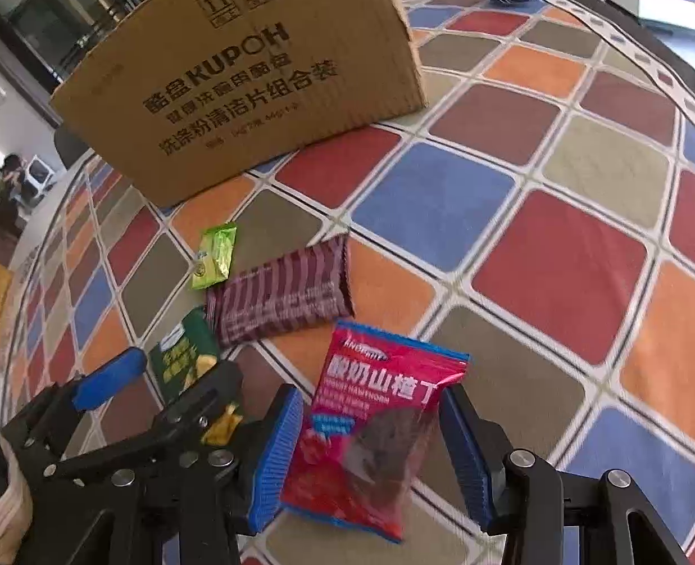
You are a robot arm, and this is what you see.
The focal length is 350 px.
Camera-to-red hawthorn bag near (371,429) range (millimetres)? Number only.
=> 113
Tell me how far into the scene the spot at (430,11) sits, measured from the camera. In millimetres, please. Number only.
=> 295
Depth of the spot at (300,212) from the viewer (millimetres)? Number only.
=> 203
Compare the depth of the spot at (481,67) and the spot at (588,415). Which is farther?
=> spot at (481,67)
